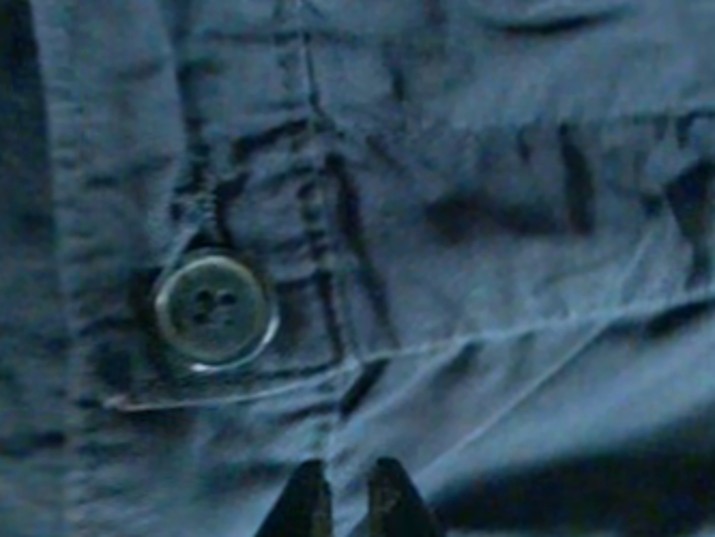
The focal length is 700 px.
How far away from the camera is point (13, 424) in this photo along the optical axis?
0.350 ft

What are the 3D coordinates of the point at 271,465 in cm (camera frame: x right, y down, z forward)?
(-1.5, 3.4, 12.2)

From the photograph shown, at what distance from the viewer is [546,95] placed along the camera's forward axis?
0.459 ft

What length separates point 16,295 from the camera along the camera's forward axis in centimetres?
10.3

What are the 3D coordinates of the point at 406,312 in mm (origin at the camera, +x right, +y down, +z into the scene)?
(9, 8, 127)

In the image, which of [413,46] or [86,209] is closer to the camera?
[86,209]

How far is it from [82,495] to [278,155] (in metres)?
0.062

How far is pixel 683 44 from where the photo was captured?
15.1 centimetres

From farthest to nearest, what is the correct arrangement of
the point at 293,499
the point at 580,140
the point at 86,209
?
the point at 580,140 → the point at 86,209 → the point at 293,499

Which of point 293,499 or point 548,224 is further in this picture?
point 548,224

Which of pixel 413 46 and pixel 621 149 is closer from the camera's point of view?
pixel 413 46

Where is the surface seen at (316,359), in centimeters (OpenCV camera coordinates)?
(-0.7, 1.6, 12.1)

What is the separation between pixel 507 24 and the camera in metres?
0.131

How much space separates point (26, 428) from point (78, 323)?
0.060 feet

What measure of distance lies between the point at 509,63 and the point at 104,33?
0.075m

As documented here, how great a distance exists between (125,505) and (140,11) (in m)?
0.076

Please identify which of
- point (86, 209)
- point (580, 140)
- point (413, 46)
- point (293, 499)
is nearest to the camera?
point (293, 499)

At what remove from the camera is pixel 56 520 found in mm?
110

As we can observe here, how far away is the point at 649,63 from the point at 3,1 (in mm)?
125

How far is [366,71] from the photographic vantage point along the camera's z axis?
12.2cm

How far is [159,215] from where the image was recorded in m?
0.108

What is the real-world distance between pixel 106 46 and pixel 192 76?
0.048 ft

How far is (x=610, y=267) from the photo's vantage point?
148 mm
